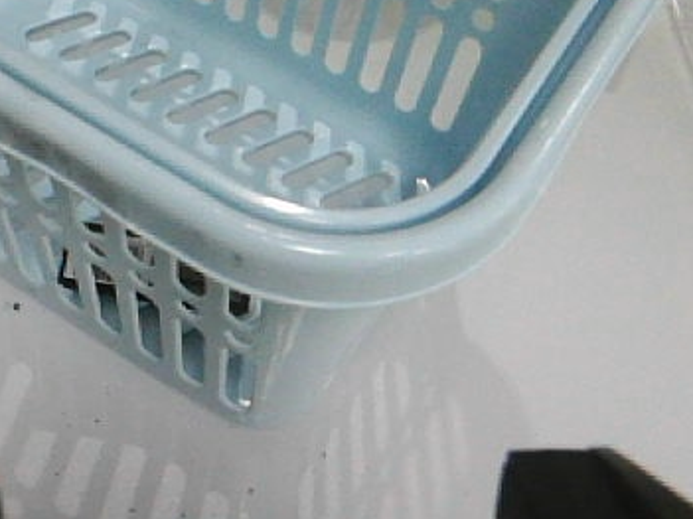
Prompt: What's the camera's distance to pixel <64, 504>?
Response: Roughly 14.2 in from the viewpoint.

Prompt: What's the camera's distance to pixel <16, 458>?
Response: Roughly 14.4 in from the viewpoint.

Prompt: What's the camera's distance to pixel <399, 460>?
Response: Roughly 15.6 in from the viewpoint.

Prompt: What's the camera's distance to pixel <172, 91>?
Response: Roughly 18.5 in from the viewpoint.

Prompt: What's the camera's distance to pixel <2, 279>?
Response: Roughly 15.9 in from the viewpoint.

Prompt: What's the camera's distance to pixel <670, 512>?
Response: Roughly 3.7 in from the viewpoint.

